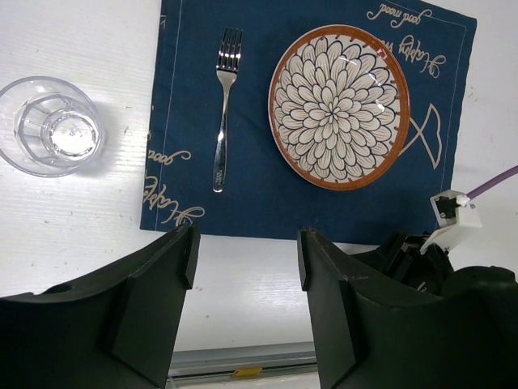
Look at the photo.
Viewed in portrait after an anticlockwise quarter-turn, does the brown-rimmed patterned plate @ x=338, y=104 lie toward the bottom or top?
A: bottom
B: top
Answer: B
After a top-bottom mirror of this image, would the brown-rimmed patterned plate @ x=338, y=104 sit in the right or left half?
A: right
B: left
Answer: A
